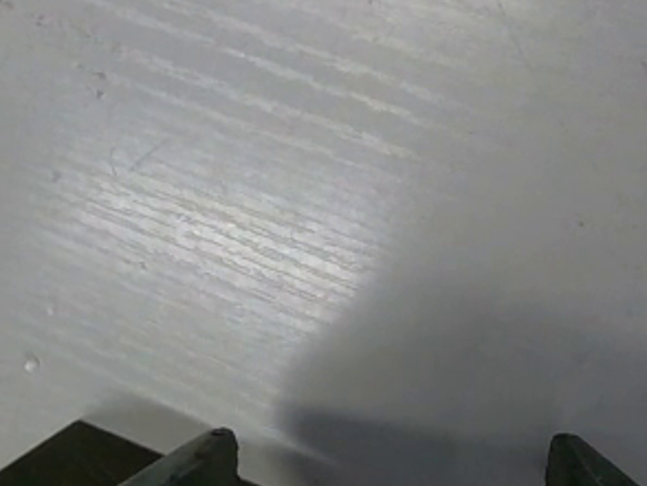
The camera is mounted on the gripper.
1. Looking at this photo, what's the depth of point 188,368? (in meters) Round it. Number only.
0.16
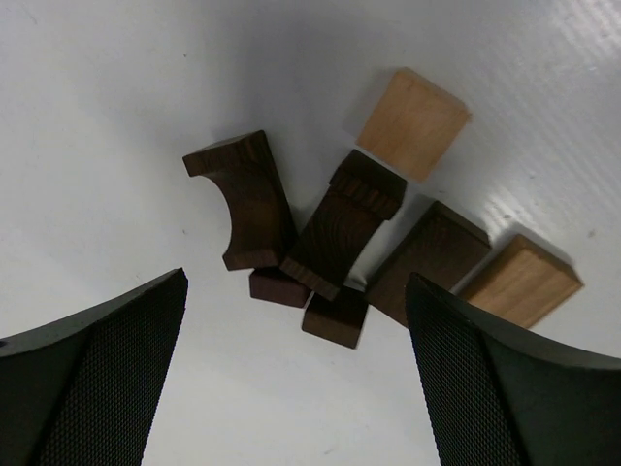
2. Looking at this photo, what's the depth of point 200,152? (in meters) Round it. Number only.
0.17
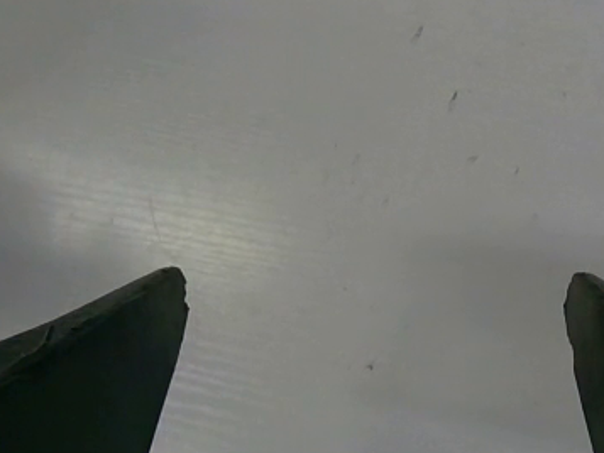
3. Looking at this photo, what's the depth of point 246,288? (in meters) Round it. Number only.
0.29
